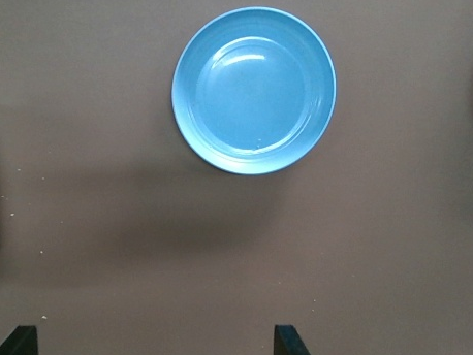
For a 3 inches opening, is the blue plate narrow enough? No
